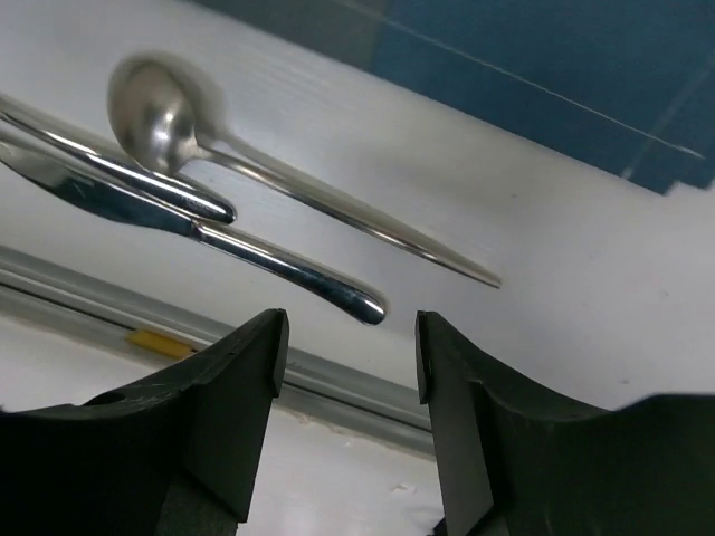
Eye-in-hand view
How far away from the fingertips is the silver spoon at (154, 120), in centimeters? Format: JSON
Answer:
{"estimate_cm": 13.6}
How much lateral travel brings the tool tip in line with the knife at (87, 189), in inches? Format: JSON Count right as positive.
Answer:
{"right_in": -5.4}
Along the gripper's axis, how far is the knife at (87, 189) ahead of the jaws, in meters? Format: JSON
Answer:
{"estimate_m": 0.090}
